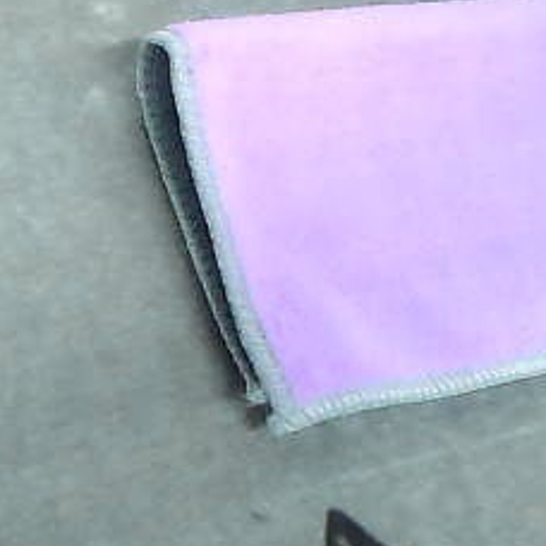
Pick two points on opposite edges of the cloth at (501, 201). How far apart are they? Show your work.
Physical size ≈ 12.7 cm
Edges: (457, 1), (540, 372)
Size in pixels = √((540 − 457)² + (372 − 1)²) = 380 px
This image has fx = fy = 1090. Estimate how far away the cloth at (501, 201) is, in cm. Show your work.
Distance = focal length × physical size / size in pixels = 1090 × 12.7 / 380 = 36.4 cm
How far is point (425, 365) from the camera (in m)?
0.310
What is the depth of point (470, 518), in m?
0.306
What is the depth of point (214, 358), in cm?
30.5
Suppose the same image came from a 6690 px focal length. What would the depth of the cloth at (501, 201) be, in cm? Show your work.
Distance = focal length × physical size / size in pixels = 6690 × 12.7 / 380 = 223.6 cm
